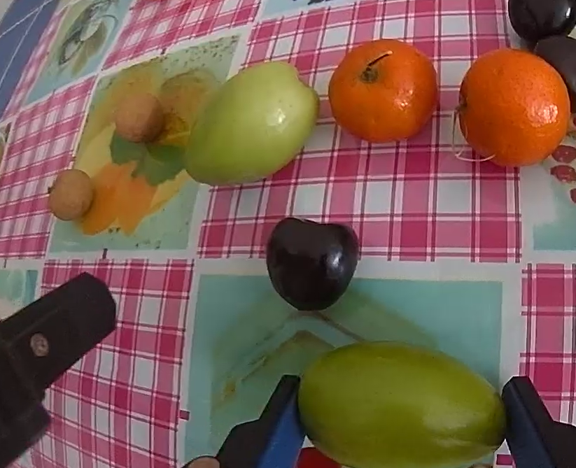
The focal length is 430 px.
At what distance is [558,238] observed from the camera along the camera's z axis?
0.114 metres

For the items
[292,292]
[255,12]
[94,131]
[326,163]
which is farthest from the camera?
[94,131]

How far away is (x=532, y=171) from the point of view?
0.406 feet

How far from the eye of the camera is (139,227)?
19.4 cm

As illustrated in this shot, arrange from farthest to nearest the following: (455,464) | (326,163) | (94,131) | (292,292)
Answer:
(94,131) > (326,163) > (292,292) > (455,464)

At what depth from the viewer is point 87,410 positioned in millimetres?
180

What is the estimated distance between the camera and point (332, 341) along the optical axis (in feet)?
0.452

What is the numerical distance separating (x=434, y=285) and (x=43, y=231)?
9.03 inches

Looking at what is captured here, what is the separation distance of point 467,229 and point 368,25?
0.341 ft

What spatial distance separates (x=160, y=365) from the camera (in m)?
0.167

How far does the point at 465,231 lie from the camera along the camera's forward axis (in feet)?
0.421

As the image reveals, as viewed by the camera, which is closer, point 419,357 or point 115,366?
point 419,357

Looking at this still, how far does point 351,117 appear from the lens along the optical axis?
136 mm

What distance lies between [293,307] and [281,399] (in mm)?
45

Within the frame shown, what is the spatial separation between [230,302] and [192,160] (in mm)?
54

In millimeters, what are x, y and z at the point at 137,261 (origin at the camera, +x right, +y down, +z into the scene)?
(-70, 11, 189)

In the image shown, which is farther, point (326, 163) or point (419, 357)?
point (326, 163)

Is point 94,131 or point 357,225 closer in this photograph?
point 357,225

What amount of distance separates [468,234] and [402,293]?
0.093 ft

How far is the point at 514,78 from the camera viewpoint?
103 mm

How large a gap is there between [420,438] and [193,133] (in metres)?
0.126

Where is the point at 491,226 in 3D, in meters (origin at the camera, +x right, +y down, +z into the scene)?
(0.064, -0.003, 0.125)

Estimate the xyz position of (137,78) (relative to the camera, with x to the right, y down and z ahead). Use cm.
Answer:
(-9.4, -9.1, 23.5)
